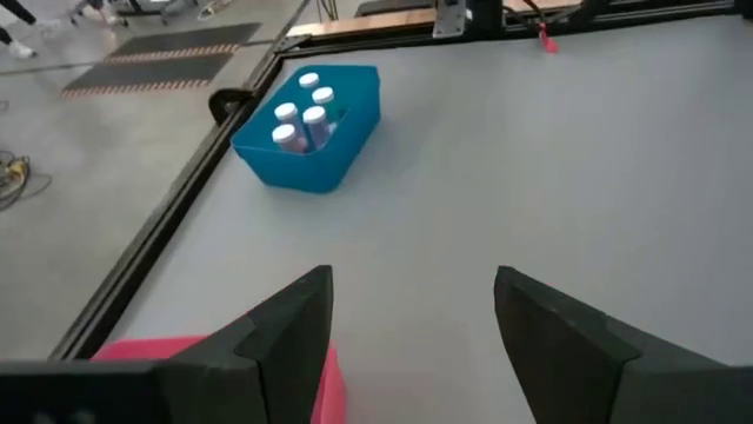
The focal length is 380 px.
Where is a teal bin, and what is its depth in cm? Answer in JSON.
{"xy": [312, 171], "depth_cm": 43.7}
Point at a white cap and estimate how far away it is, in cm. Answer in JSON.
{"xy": [314, 113], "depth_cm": 46.9}
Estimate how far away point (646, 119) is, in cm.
44.0
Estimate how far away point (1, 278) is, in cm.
175.3
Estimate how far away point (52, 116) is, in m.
2.845
